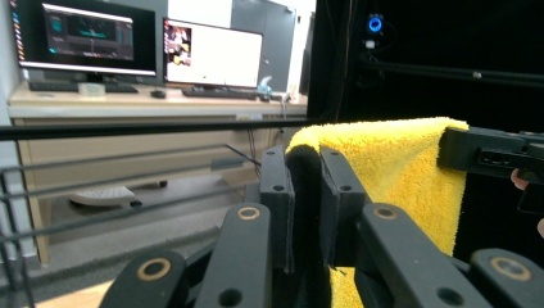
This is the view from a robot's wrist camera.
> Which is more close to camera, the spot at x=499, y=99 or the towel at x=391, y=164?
towel at x=391, y=164
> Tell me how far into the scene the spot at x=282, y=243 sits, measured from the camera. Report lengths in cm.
8.0
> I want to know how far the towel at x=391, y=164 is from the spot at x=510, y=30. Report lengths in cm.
128.1
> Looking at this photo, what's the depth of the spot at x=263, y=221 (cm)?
6.8
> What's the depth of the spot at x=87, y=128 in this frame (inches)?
35.2
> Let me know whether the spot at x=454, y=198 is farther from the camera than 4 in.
Yes
